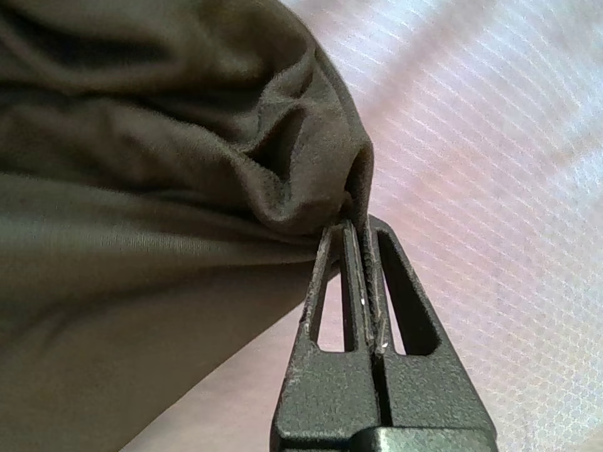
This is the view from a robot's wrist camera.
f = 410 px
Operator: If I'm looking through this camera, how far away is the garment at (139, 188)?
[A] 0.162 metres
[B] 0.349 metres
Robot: [A]
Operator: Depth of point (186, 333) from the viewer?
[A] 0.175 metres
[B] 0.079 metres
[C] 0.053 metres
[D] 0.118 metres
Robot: [A]
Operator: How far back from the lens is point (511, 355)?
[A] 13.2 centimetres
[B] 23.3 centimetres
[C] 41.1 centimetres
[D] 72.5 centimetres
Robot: [B]
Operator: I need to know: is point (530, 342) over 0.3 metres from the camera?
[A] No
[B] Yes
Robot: [A]
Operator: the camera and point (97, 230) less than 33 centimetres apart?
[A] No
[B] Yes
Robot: [B]
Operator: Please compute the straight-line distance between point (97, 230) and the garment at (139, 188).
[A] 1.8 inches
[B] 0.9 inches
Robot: [B]
